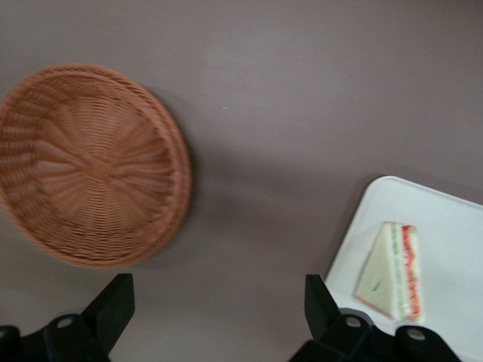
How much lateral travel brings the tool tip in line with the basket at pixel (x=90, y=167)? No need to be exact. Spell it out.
Twenty-two centimetres to the left
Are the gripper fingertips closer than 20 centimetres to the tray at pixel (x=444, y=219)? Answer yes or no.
No
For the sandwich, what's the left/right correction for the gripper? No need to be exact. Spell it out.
Twenty-two centimetres to the right
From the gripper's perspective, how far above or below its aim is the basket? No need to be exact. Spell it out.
Three centimetres up
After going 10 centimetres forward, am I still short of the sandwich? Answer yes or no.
Yes
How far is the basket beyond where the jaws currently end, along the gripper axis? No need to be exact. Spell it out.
Thirty centimetres
